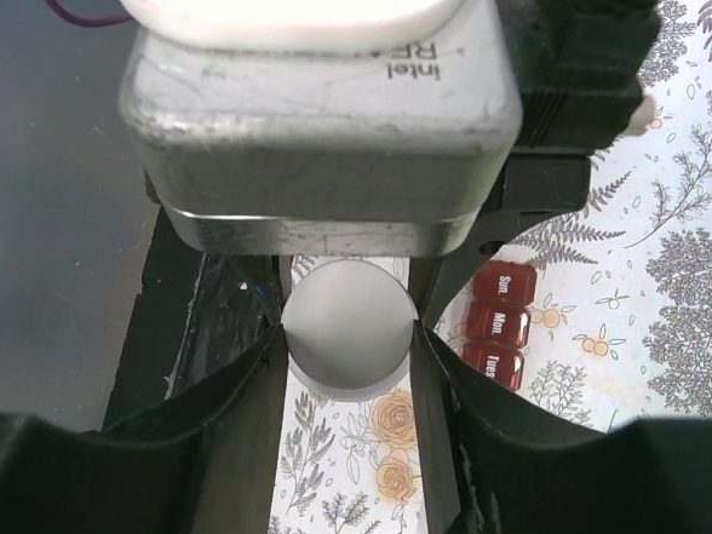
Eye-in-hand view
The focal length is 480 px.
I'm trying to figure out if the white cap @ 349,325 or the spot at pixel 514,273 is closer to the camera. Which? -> The white cap @ 349,325, by the look of it.
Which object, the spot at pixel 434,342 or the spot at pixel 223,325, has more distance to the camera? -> I'd go with the spot at pixel 223,325.
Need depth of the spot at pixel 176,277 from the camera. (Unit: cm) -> It's 39.9 centimetres away.
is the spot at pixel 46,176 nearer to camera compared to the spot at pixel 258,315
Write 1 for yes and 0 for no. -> 0
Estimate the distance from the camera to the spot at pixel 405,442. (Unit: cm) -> It's roughly 33.5 centimetres from the lens.
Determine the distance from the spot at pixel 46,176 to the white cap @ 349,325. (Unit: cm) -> Roughly 44.0 centimetres in a straight line.
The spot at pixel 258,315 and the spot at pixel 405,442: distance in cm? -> ~14.9 centimetres
